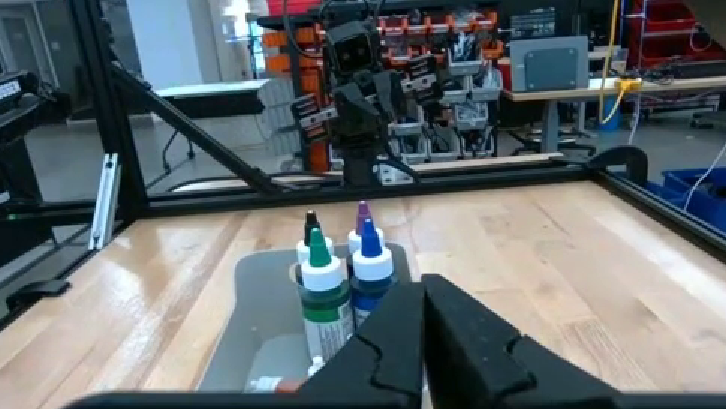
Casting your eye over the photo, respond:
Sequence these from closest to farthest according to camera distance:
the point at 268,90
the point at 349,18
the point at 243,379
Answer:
the point at 243,379 → the point at 349,18 → the point at 268,90

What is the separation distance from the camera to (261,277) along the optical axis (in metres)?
0.413

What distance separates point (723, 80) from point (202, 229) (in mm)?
2336

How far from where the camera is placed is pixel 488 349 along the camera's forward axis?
0.231 ft

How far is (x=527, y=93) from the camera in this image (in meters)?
2.058

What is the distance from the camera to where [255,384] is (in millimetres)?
367

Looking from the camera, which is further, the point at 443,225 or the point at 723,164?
the point at 723,164

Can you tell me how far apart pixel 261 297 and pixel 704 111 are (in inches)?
162.07

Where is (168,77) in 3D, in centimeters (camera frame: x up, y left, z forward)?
(113.4, 173.1, 439.8)

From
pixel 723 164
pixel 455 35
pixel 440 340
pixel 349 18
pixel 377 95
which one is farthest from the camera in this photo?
pixel 723 164

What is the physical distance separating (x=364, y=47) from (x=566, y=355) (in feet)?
1.287

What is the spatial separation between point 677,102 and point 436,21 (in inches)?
99.58

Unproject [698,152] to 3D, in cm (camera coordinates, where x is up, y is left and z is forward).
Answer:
(31.8, -203.8, 290.8)

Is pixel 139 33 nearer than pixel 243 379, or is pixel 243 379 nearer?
pixel 243 379

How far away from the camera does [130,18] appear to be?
427.4cm

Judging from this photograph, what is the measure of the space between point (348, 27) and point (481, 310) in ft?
1.766

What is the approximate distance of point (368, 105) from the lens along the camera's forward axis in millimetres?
552

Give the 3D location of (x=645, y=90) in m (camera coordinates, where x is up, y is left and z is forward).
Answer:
(0.476, -1.185, 2.011)

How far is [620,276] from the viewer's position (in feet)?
1.552

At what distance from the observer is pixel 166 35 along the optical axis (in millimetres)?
4315

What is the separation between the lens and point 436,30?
6.428 ft

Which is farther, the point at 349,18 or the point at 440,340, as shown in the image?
the point at 349,18

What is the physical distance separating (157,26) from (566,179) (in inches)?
172.71
